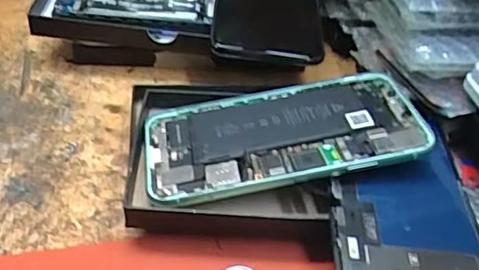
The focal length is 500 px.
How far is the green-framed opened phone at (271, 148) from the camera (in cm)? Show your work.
Opposite edges: (145, 168), (420, 113)
Real size across the view ≈ 15.3 cm
Size in the image = √((420 - 145)² + (168 - 113)²) = 280 px
Distance from the camera = focal length × real size / size in the image = 500 × 15.3 / 280 = 27.3 cm
